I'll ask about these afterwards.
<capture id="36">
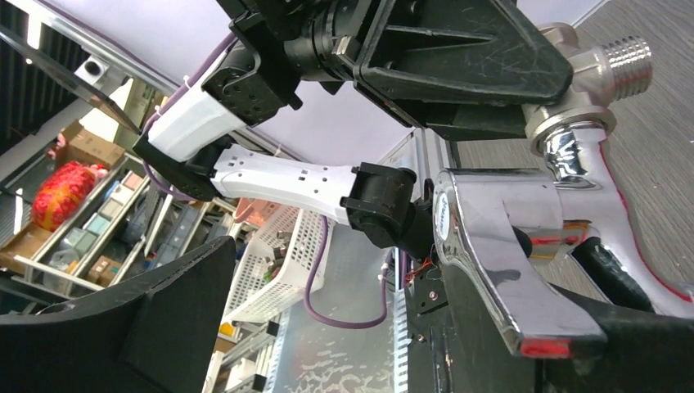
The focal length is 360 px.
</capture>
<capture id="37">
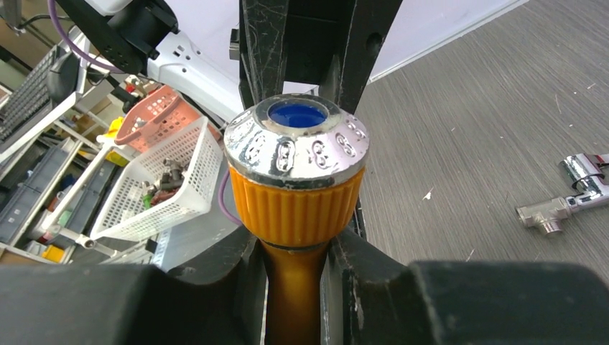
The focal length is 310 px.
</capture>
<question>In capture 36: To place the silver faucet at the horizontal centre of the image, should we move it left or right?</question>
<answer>Left.</answer>
